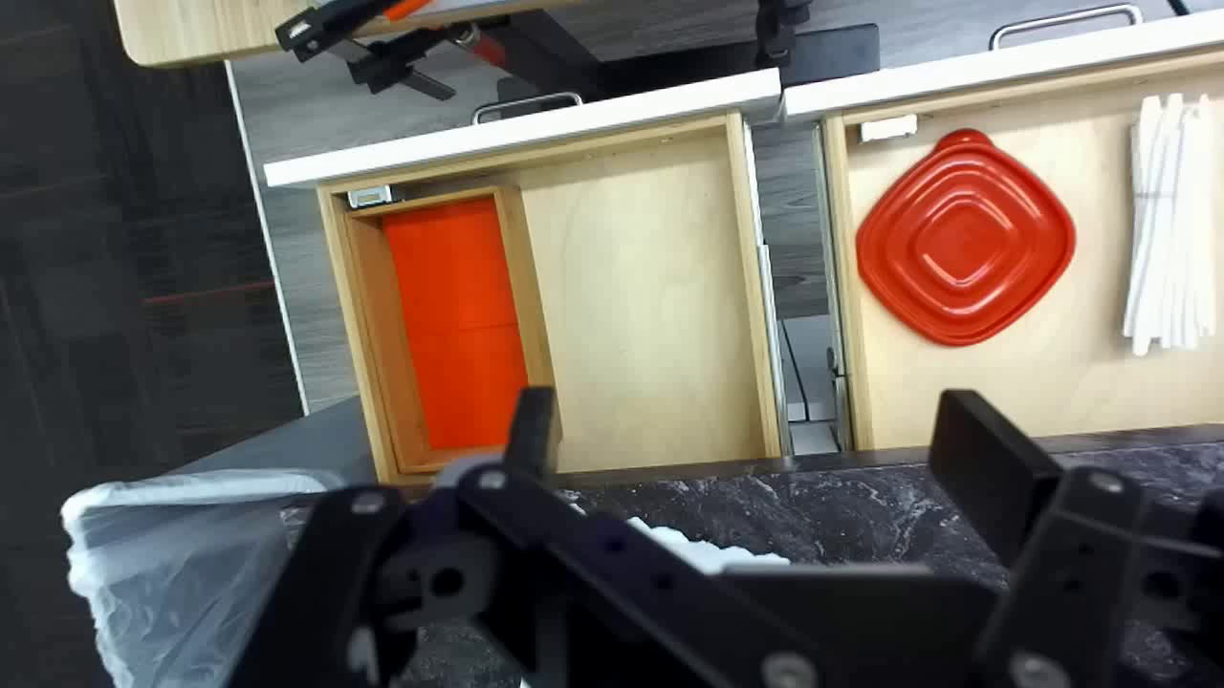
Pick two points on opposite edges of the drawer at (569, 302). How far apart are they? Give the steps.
True size ≈ 38.8 cm
Endpoints: (348, 334), (769, 274)
Size in the image = √((769 - 348)² + (334 - 274)²) = 425 px
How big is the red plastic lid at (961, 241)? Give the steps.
True size ≈ 16.1 cm
Endpoints: (899, 179), (1028, 308)
Size in the image = √((1028 - 899)² + (308 - 179)²) = 182 px
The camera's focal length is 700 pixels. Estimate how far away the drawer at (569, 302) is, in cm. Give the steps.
Depth = focal length · true size / size in the image = 700 · 38.8 / 425 = 63.9 cm
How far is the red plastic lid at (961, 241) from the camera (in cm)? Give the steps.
Depth = focal length · true size / size in the image = 700 · 16.1 / 182 = 61.9 cm
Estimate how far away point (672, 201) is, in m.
0.66
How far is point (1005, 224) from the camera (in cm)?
60.5
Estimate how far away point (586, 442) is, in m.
0.72
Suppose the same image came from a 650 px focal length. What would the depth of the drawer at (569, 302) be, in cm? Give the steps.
Depth = focal length · true size / size in the image = 650 · 38.8 / 425 = 59.3 cm
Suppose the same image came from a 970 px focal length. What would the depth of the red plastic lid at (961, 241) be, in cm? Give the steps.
Depth = focal length · true size / size in the image = 970 · 16.1 / 182 = 85.8 cm
